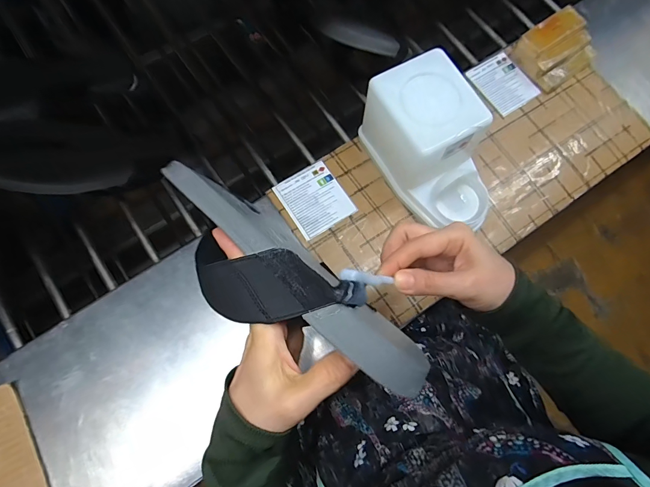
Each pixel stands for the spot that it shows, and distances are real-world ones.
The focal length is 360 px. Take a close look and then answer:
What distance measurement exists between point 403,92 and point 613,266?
1.375 meters

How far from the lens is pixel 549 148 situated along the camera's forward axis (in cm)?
48.5

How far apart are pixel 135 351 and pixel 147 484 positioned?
0.139 m

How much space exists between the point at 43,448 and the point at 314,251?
359 millimetres

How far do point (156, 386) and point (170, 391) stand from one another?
17 millimetres

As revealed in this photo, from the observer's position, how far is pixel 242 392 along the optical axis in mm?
232

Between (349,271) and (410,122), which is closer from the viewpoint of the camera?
(349,271)

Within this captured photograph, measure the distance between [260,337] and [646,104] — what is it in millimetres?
654

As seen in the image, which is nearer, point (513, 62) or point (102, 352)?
point (102, 352)

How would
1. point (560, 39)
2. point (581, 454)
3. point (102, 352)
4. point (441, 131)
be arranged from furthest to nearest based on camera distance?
point (560, 39) → point (102, 352) → point (441, 131) → point (581, 454)

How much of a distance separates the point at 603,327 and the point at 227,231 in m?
1.378

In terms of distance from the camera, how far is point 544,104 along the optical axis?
51.1cm

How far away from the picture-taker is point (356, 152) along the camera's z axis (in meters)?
0.488

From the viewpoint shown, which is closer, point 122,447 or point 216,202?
point 216,202

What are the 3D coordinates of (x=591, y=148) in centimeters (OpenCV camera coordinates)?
(36.8, -13.0, 48.9)

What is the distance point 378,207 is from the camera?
1.508 feet

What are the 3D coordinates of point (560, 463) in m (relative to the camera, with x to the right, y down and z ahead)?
(0.144, 0.135, 0.206)

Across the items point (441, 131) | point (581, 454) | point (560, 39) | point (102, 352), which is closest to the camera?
point (581, 454)

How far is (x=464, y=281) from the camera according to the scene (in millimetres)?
256

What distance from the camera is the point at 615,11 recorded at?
57.5cm

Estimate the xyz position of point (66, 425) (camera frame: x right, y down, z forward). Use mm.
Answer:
(-279, 198, 391)

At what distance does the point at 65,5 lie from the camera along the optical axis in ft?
3.174

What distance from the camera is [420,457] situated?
0.303 m
